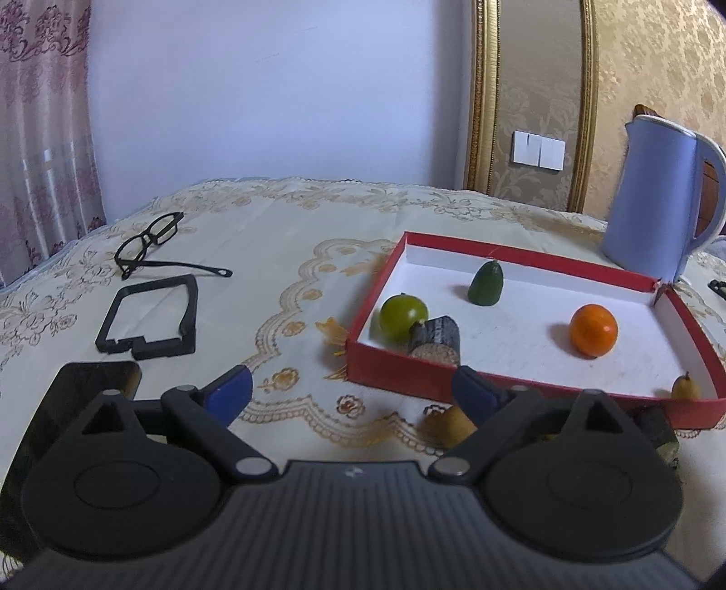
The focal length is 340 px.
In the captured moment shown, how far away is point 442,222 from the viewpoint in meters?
0.475

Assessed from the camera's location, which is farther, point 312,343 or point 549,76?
point 549,76

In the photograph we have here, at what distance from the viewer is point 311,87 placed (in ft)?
2.690

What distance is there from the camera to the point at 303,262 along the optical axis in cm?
35.9

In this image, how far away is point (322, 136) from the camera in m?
0.889

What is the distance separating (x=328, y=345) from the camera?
0.240 meters

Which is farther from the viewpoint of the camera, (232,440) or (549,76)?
(549,76)

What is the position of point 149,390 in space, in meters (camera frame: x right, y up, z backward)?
(-0.138, -0.070, -0.192)

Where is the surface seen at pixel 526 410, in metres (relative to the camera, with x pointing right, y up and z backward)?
(0.047, -0.033, -0.078)

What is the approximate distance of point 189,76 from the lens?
2.564ft

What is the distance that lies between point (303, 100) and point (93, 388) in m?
0.890

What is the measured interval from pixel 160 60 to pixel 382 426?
114.1cm

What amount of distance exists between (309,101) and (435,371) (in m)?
0.883

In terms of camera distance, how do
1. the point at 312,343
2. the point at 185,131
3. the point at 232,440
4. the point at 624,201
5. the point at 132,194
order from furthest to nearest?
the point at 132,194 > the point at 185,131 > the point at 624,201 > the point at 312,343 > the point at 232,440

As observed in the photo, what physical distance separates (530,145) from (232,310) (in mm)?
879

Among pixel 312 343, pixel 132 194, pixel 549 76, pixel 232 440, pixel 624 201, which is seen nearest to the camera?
pixel 232 440

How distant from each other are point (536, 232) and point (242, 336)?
445 millimetres

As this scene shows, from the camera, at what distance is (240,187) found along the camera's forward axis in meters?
0.639

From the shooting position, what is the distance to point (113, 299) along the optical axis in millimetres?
285

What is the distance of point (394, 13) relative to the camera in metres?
0.702

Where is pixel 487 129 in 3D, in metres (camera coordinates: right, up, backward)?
(0.350, 0.411, -0.766)

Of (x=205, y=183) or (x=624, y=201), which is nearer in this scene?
(x=624, y=201)

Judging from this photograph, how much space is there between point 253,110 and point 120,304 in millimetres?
776
